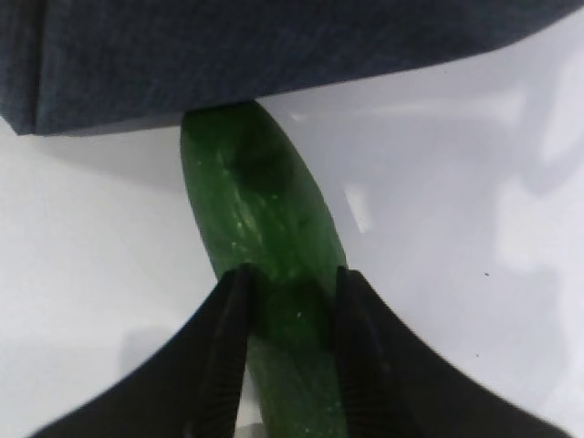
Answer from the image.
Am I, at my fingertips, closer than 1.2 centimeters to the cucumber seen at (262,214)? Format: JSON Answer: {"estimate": false}
